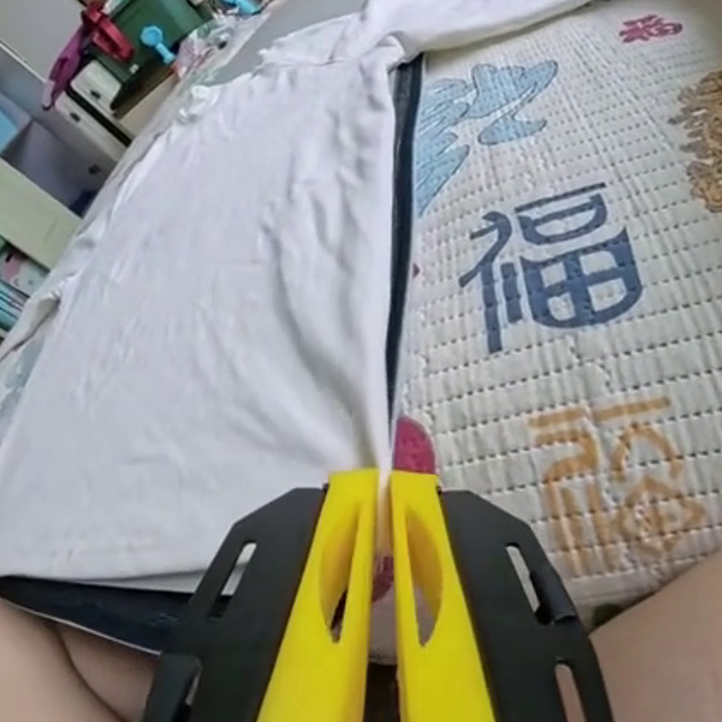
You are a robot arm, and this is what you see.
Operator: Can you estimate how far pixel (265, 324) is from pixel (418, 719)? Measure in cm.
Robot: 24.9 centimeters
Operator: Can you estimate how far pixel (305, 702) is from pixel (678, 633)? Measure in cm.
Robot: 13.8 centimeters
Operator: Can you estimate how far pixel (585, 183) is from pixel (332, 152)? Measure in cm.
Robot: 19.2 centimeters
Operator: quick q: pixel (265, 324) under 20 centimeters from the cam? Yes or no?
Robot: No
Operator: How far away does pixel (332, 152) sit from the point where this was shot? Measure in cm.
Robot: 35.8 centimeters
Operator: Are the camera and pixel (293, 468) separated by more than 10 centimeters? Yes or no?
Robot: Yes
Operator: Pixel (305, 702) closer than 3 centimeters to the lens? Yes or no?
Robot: No
